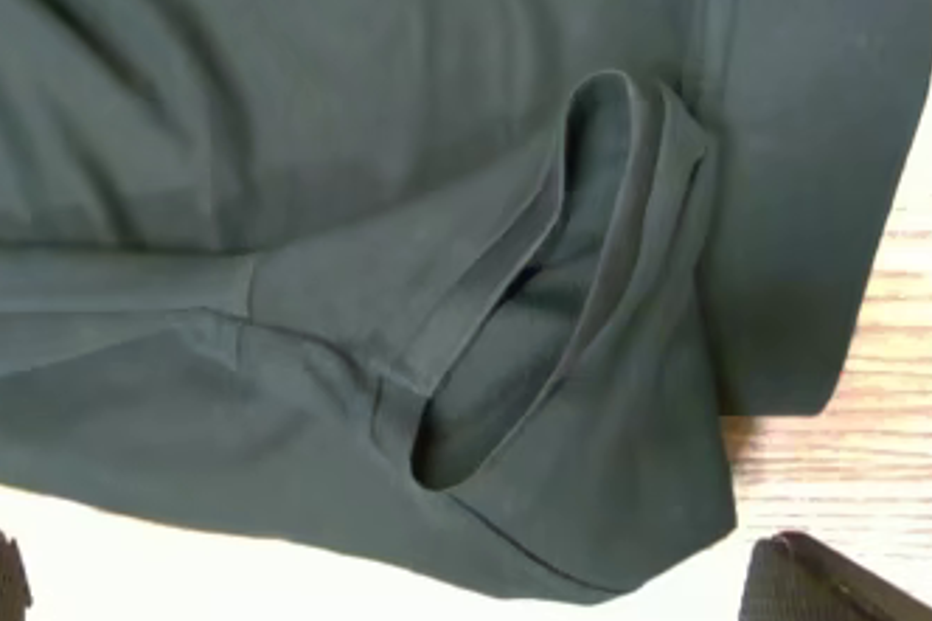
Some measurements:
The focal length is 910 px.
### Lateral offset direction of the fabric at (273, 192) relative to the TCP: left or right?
left

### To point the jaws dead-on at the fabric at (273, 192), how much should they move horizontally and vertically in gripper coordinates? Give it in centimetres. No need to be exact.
4 to the left, 5 down

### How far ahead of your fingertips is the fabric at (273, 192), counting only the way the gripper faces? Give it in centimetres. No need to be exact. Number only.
24

